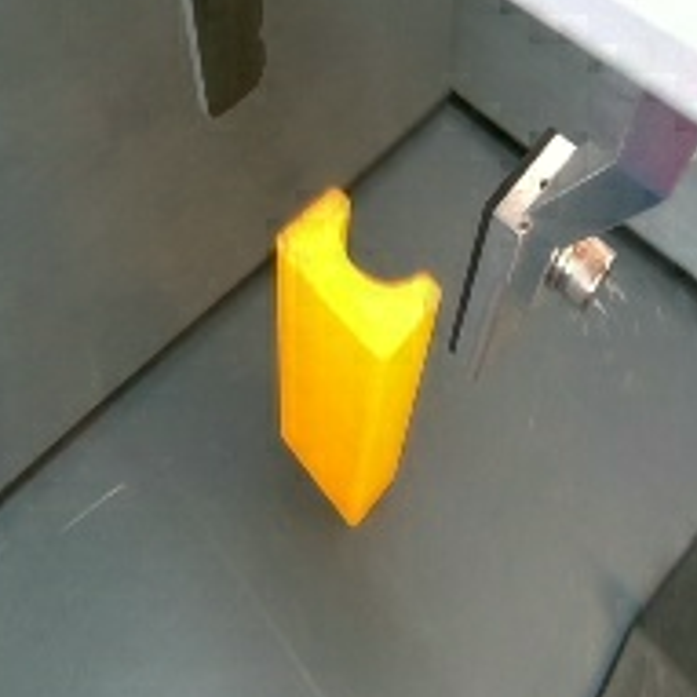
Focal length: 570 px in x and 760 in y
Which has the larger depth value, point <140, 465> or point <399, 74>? Point <399, 74> lies farther out.
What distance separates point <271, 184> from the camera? 29.5 centimetres from the camera.
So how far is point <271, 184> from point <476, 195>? I'd say 12.5 centimetres.
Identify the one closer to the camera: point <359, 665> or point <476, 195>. Point <359, 665>, it seems.
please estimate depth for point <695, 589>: Estimated at 22.4 centimetres.
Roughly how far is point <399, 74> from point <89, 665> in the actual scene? It's about 28.0 centimetres.
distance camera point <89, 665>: The depth is 21.6 centimetres.
